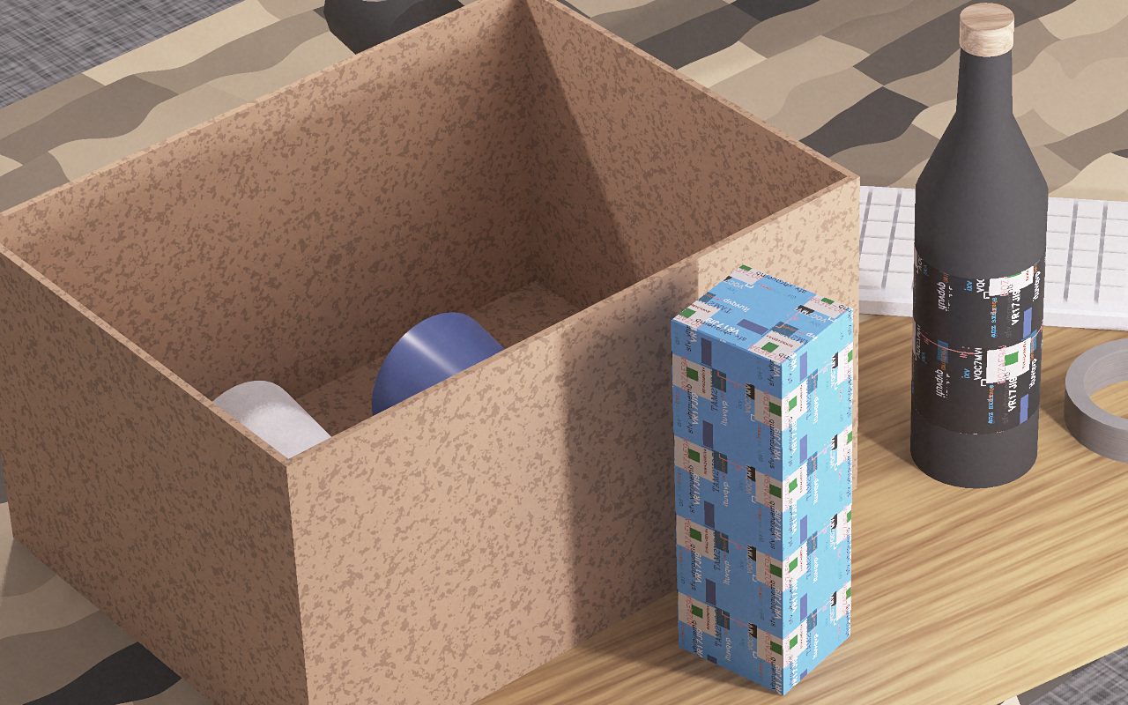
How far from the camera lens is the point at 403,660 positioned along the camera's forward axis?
2142 millimetres

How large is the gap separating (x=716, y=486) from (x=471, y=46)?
0.390 m

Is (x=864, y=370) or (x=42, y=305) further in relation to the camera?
(x=864, y=370)

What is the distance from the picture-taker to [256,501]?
2.060m

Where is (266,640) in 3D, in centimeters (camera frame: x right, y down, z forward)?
(-15.9, 15.4, 211.7)

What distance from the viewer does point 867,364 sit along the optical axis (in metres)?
2.447

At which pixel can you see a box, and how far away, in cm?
(763, 477), 211.4 cm

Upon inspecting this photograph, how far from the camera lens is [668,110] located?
2333 mm

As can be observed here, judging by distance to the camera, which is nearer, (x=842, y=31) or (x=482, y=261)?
(x=482, y=261)

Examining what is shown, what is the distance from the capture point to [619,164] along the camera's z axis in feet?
7.865

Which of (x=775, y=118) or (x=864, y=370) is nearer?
(x=864, y=370)

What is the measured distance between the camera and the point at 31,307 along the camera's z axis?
2.184 metres

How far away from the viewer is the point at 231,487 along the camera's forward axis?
207.6 cm

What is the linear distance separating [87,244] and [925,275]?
1.579 ft

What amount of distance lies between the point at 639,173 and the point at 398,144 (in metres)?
0.147

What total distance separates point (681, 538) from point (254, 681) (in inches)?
9.75

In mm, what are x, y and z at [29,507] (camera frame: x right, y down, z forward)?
(-311, 90, 2298)

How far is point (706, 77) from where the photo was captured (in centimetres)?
273.2
